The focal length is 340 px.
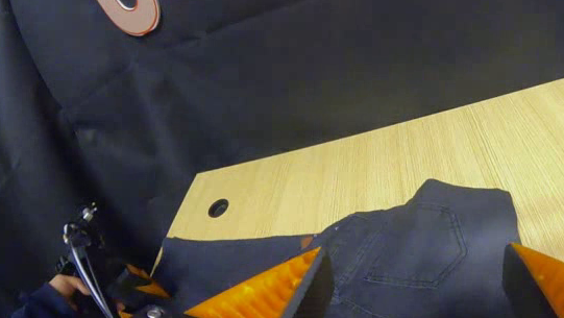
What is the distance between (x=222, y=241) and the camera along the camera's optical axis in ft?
1.93

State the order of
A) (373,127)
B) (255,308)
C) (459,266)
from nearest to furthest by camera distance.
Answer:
(255,308), (459,266), (373,127)

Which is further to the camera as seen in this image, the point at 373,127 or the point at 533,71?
the point at 373,127

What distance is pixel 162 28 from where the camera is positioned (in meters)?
0.64

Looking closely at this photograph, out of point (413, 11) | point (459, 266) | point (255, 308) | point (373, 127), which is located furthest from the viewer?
point (373, 127)

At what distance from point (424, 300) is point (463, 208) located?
130mm

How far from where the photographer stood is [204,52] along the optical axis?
2.103ft

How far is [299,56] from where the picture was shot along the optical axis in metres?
0.57

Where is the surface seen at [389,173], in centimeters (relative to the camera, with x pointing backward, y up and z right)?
(-52.2, -2.9, 17.2)

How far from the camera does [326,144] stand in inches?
26.92

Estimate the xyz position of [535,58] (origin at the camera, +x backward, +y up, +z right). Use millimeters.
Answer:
(-420, 190, 420)

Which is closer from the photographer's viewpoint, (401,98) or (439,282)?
(439,282)

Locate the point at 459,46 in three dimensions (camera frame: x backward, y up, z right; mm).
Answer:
(-454, 207, 279)

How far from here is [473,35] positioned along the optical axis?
0.43 meters

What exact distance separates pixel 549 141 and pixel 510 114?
0.347ft

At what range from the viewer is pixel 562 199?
30.8 centimetres

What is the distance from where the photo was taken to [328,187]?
57.5 centimetres

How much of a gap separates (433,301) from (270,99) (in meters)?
0.51

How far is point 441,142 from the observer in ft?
1.67

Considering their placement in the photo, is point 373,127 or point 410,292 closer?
point 410,292

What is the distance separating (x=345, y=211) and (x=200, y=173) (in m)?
0.51

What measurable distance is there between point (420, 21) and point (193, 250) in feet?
1.95

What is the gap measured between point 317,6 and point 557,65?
443 millimetres
